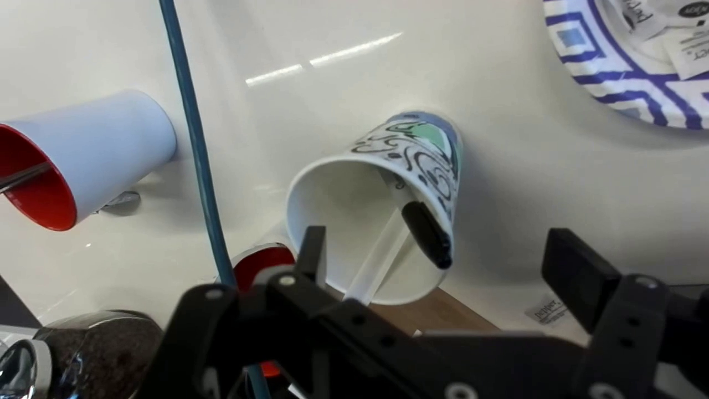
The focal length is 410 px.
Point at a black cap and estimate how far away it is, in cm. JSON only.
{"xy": [426, 235], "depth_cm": 18.1}
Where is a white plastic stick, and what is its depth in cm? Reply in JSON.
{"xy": [376, 260], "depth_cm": 21.4}
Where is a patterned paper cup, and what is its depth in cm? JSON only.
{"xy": [412, 150], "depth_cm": 20.1}
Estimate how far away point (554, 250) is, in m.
0.152
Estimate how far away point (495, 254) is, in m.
0.311
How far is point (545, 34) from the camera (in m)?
0.228
